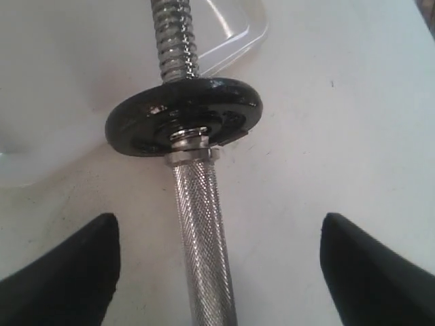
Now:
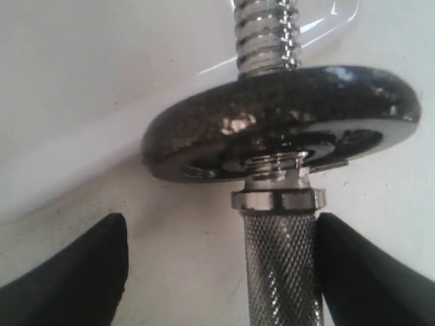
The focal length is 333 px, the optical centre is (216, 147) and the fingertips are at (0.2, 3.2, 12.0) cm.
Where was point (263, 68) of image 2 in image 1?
[176, 79]
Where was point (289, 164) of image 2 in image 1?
[195, 134]
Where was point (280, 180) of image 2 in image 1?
[191, 144]
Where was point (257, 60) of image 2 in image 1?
[172, 75]
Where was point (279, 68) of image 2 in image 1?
[185, 79]
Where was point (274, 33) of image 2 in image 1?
[180, 58]
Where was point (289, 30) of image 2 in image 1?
[190, 56]
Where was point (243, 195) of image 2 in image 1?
[168, 154]
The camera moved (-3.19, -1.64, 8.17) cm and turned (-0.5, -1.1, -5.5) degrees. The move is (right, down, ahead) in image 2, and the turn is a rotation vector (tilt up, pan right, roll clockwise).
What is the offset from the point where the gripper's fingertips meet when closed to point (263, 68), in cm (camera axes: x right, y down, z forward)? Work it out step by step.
In image 1: (176, 79)
Lens distortion: small
Without the rotation = (176, 79) rotated by (0.5, 1.1, 5.5) degrees = (189, 73)
Shift in x = 189 - 263 = -74 px
Pixels from centre = 189 - 216 = -27 px
Depth = (focal length * move right - pixels from centre * move ahead) / shift = (333 * (-3.19) - (-27) * 8.17) / (-74) = (-1062.27 - (-220.59)) / (-74) = -841.68 / (-74) = 11.4 cm
Right of the camera = (x - centre x) * depth / focal length = (263 - 216) * 11.4 / 333 = 1.6 cm
Down from the camera = (y - centre y) * depth / focal length = (68 - 147) * 11.4 / 333 = -2.7 cm
From the fingertips = (right, down, depth) - fingertips = (1.6, -2.7, 11.4) - (0.2, 3.2, 12.0) = (1.4, -5.9, -0.6) cm
Would the fingertips close on that exact spot? no
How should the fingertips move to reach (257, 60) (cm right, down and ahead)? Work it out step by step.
In image 1: (172, 75)
Lens distortion: small
Without the rotation = (172, 75) rotated by (0.5, 1.1, 5.5) degrees = (186, 69)
Shift in x = 186 - 257 = -71 px
Pixels from centre = 186 - 216 = -30 px
Depth = (focal length * move right - pixels from centre * move ahead) / shift = (333 * (-3.19) - (-30) * 8.17) / (-71) = (-1062.27 - (-245.1)) / (-71) = -817.17 / (-71) = 11.5 cm
Right of the camera = (x - centre x) * depth / focal length = (257 - 216) * 11.5 / 333 = 1.4 cm
Down from the camera = (y - centre y) * depth / focal length = (60 - 147) * 11.5 / 333 = -3.0 cm
From the fingertips = (right, down, depth) - fingertips = (1.4, -3.0, 11.5) - (0.2, 3.2, 12.0) = (1.2, -6.2, -0.5) cm
Would the fingertips close on that exact spot? no
